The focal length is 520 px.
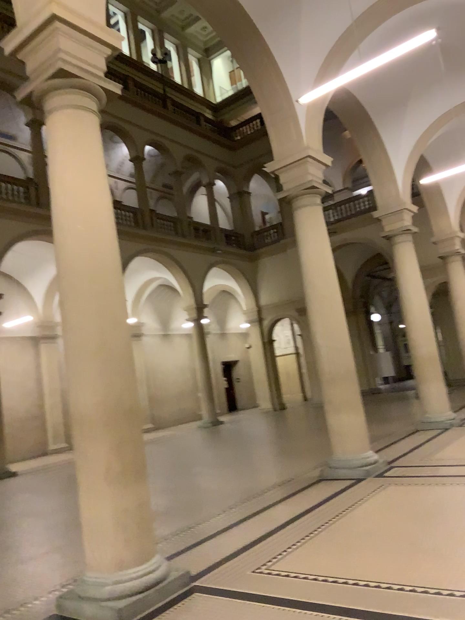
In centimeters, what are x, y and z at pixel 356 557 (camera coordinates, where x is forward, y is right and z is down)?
(396, 96, 195)

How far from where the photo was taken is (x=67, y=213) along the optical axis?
4160 millimetres

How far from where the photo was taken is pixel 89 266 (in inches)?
160

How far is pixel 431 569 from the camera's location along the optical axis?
357 cm

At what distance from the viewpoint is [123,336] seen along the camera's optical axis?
411 cm

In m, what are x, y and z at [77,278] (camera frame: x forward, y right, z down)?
(4.03, -1.20, -0.19)

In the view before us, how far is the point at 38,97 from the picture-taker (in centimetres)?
440

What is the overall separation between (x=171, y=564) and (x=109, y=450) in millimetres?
1219

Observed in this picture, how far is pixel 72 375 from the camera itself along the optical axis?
3967mm

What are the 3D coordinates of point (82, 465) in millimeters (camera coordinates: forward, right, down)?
(3873, -1118, 1213)

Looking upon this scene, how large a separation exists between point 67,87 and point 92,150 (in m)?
0.61

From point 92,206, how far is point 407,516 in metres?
3.93

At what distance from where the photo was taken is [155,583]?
3.80 m

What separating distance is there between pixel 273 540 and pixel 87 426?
2.00 metres

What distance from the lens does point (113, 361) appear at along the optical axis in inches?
158

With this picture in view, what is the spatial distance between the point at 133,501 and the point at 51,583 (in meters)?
1.23

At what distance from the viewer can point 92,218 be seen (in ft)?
13.6
